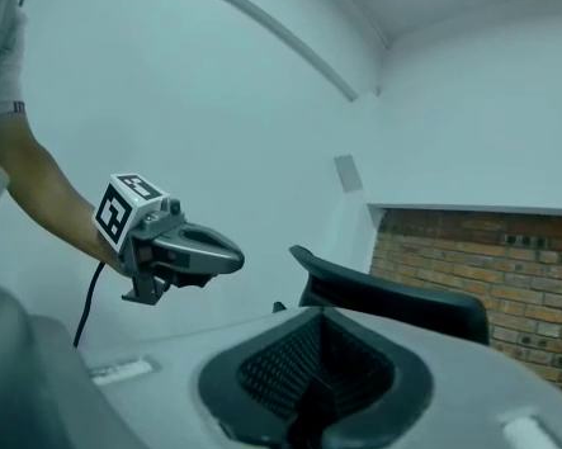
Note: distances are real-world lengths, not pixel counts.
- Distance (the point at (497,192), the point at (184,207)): 54.0 inches
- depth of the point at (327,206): 43.6 inches
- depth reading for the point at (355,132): 42.7 inches
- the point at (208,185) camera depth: 31.6 inches
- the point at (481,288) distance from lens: 21.6 inches
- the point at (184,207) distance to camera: 30.2 inches
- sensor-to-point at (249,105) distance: 32.6 inches
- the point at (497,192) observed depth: 20.1 inches
